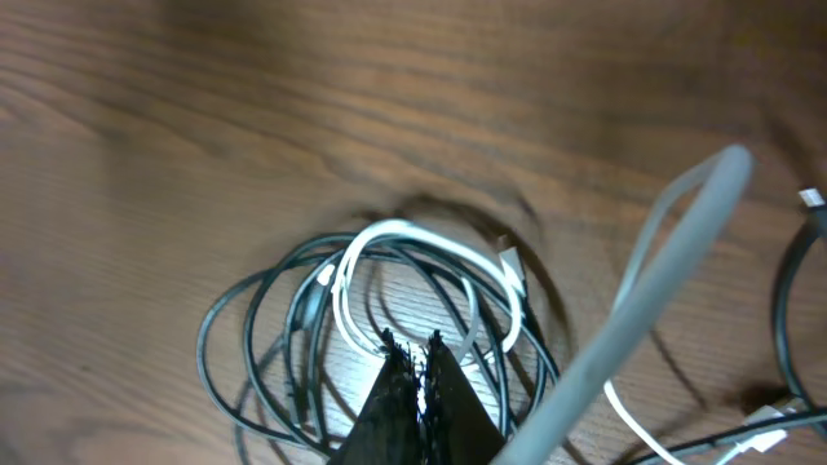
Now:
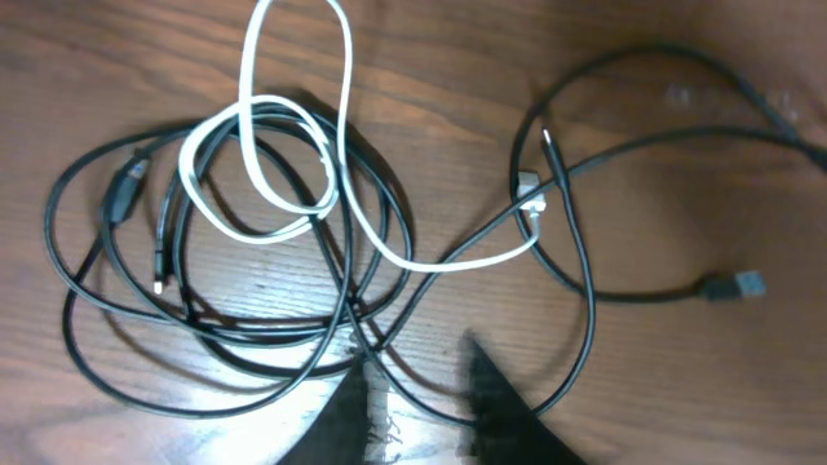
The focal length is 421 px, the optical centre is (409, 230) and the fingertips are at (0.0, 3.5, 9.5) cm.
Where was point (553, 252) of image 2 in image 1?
out of view
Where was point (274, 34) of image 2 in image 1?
[461, 115]
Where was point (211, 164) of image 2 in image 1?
[386, 260]
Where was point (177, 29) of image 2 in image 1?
[360, 113]
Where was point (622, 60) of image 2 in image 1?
out of view
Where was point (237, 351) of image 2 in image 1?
out of view
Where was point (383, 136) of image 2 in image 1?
[586, 238]
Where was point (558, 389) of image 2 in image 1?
out of view
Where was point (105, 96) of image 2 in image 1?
[289, 183]
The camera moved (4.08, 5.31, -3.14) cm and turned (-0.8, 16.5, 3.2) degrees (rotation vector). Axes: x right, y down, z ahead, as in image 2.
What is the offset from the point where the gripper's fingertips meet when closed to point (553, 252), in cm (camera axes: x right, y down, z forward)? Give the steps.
In image 1: out of view, so can't triangulate
Estimated depth ≈ 25.6 cm
Right of the camera = (x - centre x) · depth / focal length = (553 - 409) · 25.6 / 421 = 8.8 cm
Down from the camera = (y - centre y) · depth / focal length = (252 - 230) · 25.6 / 421 = 1.3 cm
Offset = (right, down, depth) - fingertips = (8.8, 1.3, 25.6) - (0.0, 3.5, 9.5) = (8.8, -2.2, 16.1) cm
Would closing now pinch that exact spot? no
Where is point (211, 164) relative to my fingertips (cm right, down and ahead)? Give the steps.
In image 1: (386, 260)
Lens distortion: small
Corrected for the turn = (386, 260) rotated by (0.8, -16.5, -3.2) degrees = (261, 261)
Shift in y = 261 - 164 = 97 px
Pixels from centre = 261 - 230 = 31 px
Depth = (focal length · move down - pixels from centre · move ahead) / shift = (421 · 5.31 - 31 · (-3.14)) / 97 = (2235.51 - (-97.34)) / 97 = 2332.85 / 97 = 24.1 cm
Right of the camera ≈ -11.5 cm
Down from the camera ≈ -3.8 cm
Offset = (right, down, depth) - fingertips = (-11.5, -3.8, 24.1) - (0.0, 3.5, 9.5) = (-11.5, -7.3, 14.6) cm
Would closing now pinch that exact spot? no
